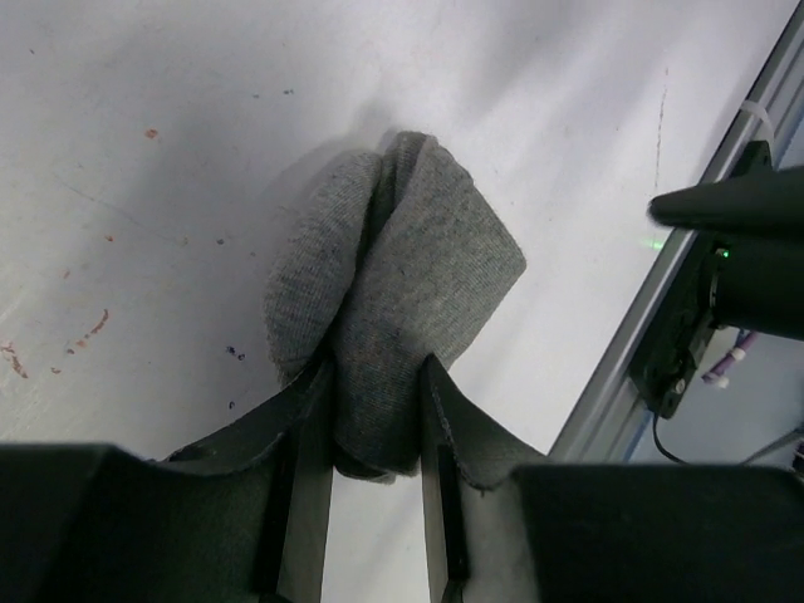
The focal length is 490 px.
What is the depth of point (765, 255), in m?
0.292
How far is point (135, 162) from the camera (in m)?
0.119
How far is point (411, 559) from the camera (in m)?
0.211
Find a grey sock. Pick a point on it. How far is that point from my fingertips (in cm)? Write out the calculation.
Where the fingertips would meet: at (380, 363), depth ≈ 14.9 cm
Grey sock: at (403, 256), depth ≈ 13.2 cm
Ahead = object depth - fingertip depth = 13.2 - 14.9 = -1.7 cm
Right of the fingertips ≈ 0.7 cm
Down from the fingertips ≈ -3.0 cm
Total distance = √(ahead² + right² + down²) = √((-1.7)² + 0.7² + (-3.0)²) = 3.5 cm
